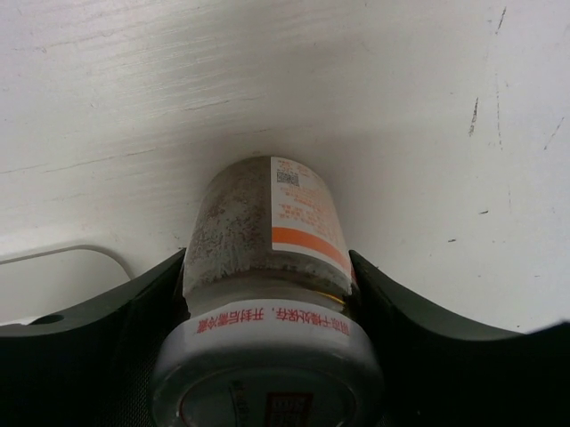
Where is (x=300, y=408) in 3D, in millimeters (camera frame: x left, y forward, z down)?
(-4, 88, 48)

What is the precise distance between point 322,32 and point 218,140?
5.7 centimetres

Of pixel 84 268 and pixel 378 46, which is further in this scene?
pixel 84 268

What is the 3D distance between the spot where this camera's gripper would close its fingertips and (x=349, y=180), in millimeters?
52

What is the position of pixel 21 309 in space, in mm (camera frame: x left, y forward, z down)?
(135, 176, 46)

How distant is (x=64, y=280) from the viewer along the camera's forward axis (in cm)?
16.9

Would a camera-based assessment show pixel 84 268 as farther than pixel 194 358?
Yes

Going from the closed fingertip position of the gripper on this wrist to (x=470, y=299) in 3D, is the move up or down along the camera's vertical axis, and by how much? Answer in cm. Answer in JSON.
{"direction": "down", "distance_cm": 3.5}

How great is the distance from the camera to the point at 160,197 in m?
0.156

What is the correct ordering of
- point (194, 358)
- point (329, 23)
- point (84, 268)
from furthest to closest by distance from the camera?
point (84, 268) > point (329, 23) > point (194, 358)

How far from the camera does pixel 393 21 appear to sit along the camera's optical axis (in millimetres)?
126

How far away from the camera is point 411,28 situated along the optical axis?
0.421 ft

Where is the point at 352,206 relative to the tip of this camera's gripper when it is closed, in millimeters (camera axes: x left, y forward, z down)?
(-39, 21, -22)

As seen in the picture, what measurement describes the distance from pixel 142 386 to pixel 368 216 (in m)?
0.124

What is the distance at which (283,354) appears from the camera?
0.252 feet

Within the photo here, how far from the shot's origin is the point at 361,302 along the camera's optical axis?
10.9 centimetres

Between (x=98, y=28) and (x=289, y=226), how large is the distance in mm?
93

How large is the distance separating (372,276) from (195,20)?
0.105 meters

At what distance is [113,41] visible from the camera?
0.119m

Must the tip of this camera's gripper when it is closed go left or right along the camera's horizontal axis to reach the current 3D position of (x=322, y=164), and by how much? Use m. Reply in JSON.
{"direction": "right", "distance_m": 0.023}

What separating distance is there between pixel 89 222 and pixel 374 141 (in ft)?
0.439

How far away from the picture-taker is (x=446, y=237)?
189mm

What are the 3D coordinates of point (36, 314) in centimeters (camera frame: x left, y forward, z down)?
(13.0, 18.0, 5.0)

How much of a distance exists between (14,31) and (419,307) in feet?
0.497

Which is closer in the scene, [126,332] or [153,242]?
[126,332]

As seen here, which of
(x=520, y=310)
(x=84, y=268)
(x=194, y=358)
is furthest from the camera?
(x=520, y=310)

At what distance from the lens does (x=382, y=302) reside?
3.56 inches
